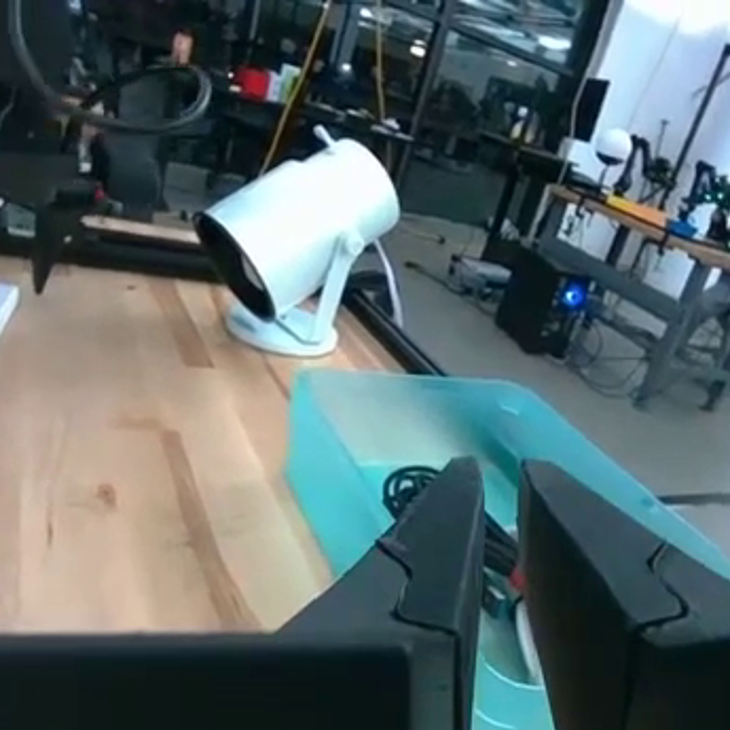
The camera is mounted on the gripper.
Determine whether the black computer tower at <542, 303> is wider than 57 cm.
No
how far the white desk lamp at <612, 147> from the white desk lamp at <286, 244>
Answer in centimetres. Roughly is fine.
approx 341 cm
